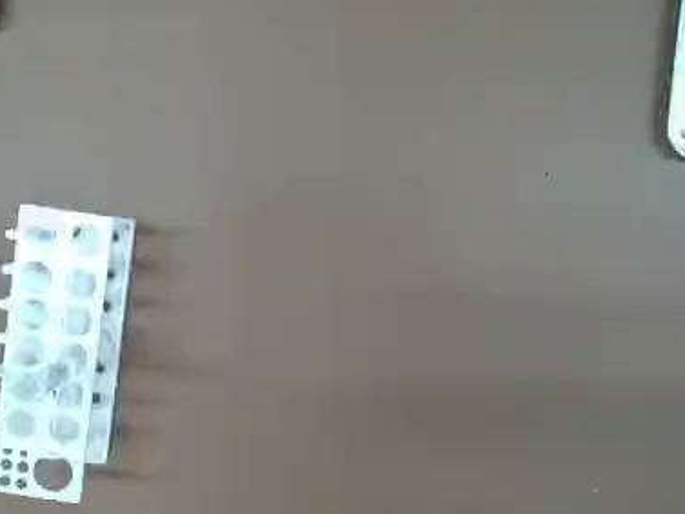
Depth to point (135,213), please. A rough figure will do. 596 millimeters
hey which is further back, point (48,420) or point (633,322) point (633,322)
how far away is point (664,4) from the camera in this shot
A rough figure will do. 638 millimeters
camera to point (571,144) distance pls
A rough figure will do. 636 millimeters
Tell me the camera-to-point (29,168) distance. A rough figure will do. 585 millimeters
